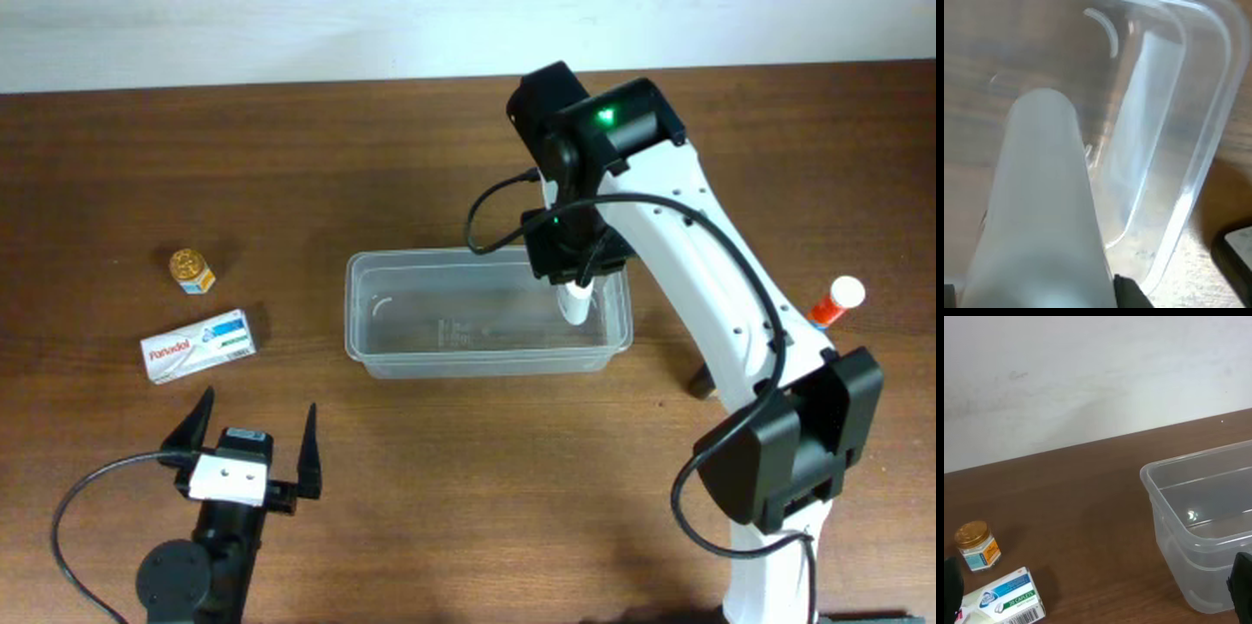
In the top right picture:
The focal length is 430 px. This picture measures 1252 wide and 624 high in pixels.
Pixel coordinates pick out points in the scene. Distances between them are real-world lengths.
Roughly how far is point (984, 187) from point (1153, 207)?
113 millimetres

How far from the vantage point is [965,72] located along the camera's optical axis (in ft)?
0.78

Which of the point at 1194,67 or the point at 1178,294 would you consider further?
the point at 1178,294

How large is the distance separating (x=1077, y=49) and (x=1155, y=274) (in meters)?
0.17

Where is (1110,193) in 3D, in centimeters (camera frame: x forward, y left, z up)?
(28.9, -0.7, -2.6)

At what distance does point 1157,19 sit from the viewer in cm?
25.0

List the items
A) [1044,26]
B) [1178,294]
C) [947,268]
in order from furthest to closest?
[1178,294], [947,268], [1044,26]

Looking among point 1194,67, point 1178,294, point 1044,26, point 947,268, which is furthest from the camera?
point 1178,294

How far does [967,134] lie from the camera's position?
0.830 ft

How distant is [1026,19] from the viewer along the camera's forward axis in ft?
0.77

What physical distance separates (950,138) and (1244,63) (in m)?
0.18

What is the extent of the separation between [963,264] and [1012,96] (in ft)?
0.41

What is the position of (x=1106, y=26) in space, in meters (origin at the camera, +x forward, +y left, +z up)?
(0.245, -0.004, 0.072)

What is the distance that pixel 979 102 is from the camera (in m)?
0.25

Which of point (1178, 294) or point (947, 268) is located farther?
point (1178, 294)

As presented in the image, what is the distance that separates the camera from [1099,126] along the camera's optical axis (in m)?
0.27

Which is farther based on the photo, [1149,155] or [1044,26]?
[1149,155]

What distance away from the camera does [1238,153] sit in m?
0.29

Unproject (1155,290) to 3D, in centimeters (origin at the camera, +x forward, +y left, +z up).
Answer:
(32.9, -4.0, -9.9)

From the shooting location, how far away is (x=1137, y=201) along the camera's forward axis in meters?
0.29

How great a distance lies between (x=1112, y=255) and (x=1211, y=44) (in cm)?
15.2

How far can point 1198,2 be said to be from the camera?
0.25m

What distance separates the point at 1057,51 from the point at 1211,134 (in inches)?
4.37
